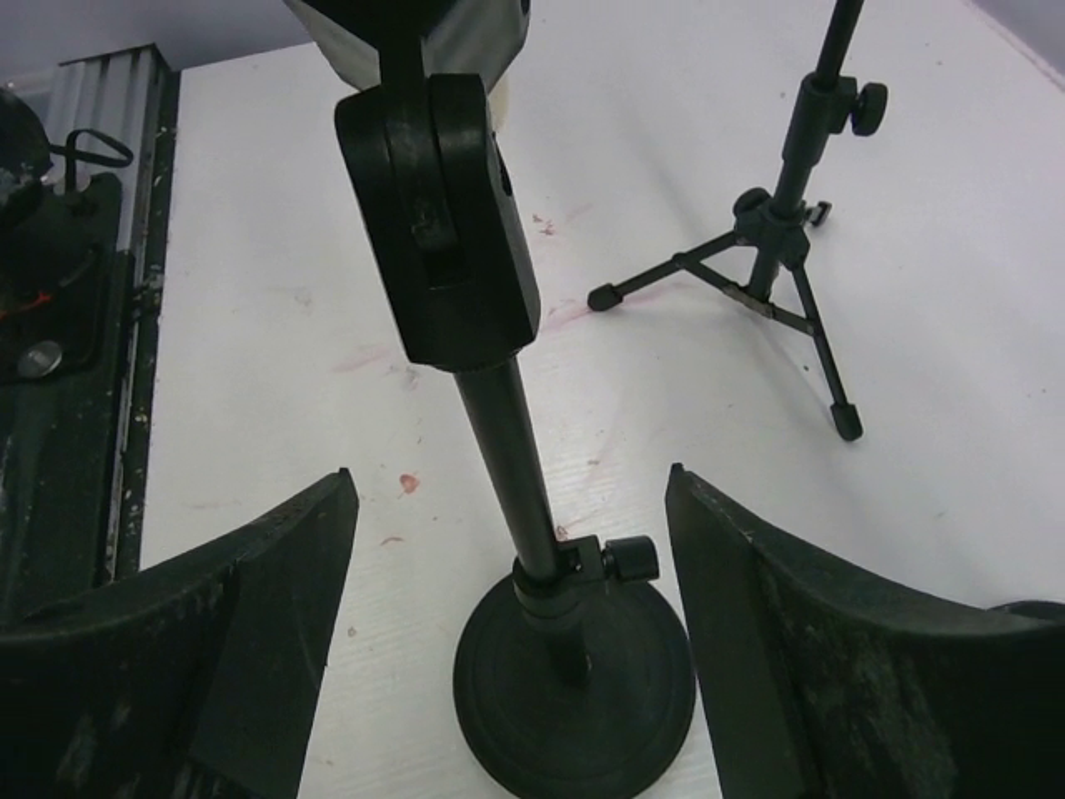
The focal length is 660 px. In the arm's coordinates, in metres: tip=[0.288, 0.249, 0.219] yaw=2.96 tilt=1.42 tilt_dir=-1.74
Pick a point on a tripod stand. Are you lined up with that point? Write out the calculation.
Tripod stand: at (767, 250)
Going straight down, the gripper lands at: (548, 656)
Error right in the picture ≈ 0.127 m
Error up in the picture ≈ 0.199 m
Picture right, in the arm's axes = (cos(yaw), sin(yaw)) = (cos(2.96), sin(2.96)) = (-0.984, 0.181)
Picture up, in the arm's axes = (-sin(yaw), cos(yaw)) = (-0.181, -0.984)
Move = error right × picture right + error up × picture up = 0.127 × (-0.984, 0.181) + 0.199 × (-0.181, -0.984) = (-0.161, -0.173) m
New position = tip + move = (0.288, 0.249) + (-0.161, -0.173) = (0.127, 0.076) m
Length of the move = √((-0.161)² + (-0.173)²) = 0.236 m
Lined up (within 0.02 m)? 0.236 ≥ 0.02, so no
